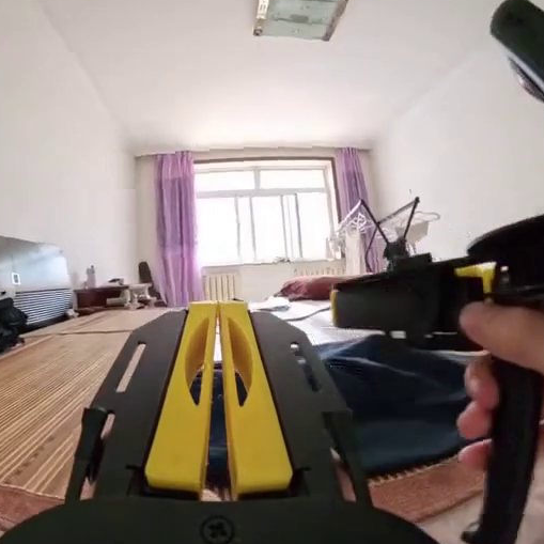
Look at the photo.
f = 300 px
The distance between the lens and point (292, 207) is 19 ft.
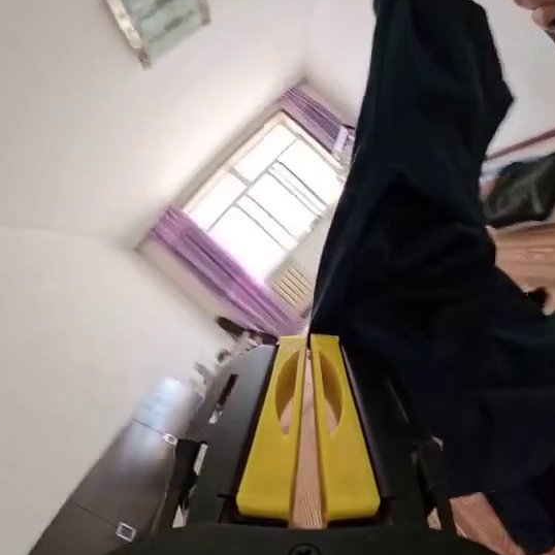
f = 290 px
The distance between the lens and point (280, 168) is 18 ft.
